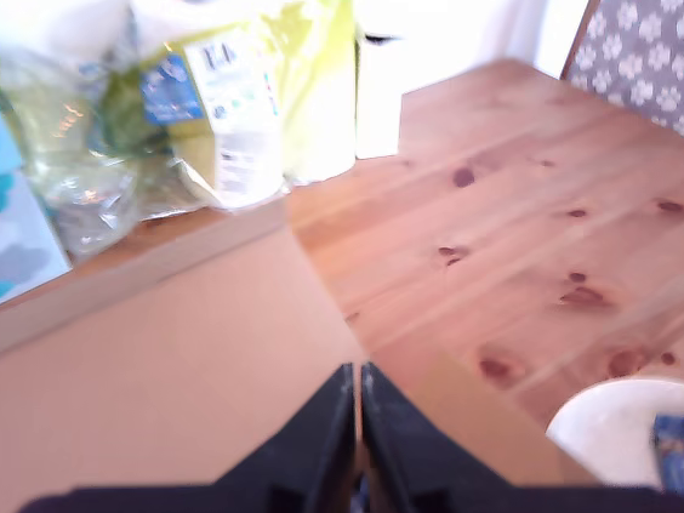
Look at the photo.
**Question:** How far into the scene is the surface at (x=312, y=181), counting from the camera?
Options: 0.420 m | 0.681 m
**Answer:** 0.681 m

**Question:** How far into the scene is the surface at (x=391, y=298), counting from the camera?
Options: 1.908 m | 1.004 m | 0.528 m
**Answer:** 0.528 m

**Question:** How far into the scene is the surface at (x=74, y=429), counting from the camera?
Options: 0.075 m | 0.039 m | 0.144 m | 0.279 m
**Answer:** 0.279 m

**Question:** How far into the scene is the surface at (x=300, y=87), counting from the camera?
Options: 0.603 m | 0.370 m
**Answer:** 0.603 m

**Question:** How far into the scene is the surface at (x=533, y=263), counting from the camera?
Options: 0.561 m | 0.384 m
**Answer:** 0.561 m

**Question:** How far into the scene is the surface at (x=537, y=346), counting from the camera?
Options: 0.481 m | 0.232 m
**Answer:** 0.481 m

